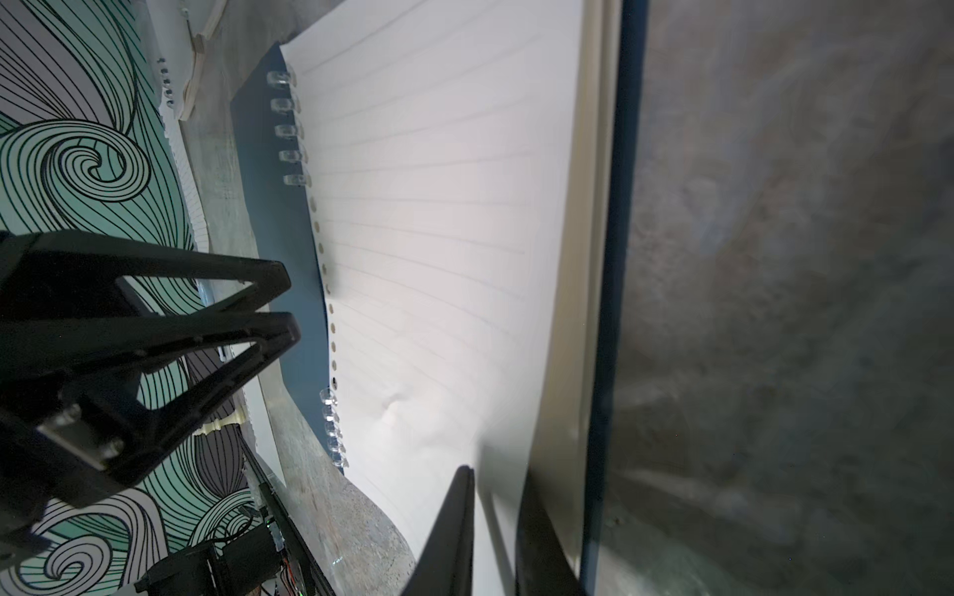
1. Is the cream spiral notebook @ x=438, y=92 positioned to the left or right of the gripper in this frame? Reply in plain English.
Confirmed: left.
2. In the direction the gripper is pointing, how far off is the cream spiral notebook @ x=438, y=92? Reply in plain English.
Something like 3.5 centimeters.
